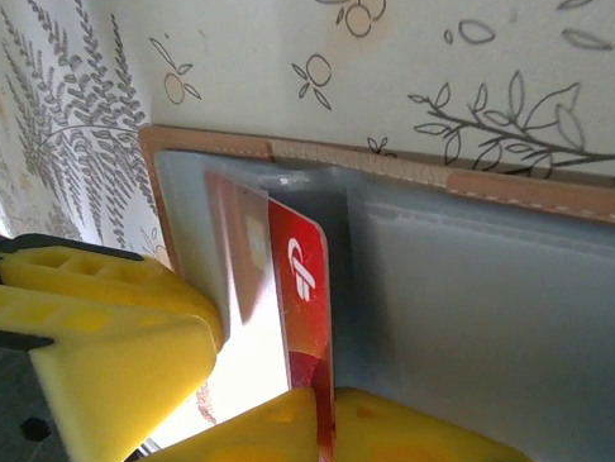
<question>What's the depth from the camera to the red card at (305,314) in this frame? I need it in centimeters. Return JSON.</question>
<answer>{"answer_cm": 9.5}</answer>
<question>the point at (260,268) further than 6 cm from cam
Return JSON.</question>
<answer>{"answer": true}</answer>
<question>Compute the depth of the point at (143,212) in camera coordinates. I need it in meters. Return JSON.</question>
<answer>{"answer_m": 0.170}</answer>
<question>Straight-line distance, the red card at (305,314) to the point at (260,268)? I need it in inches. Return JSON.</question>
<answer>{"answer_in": 0.8}</answer>
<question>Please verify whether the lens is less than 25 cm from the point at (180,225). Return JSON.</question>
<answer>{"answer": true}</answer>
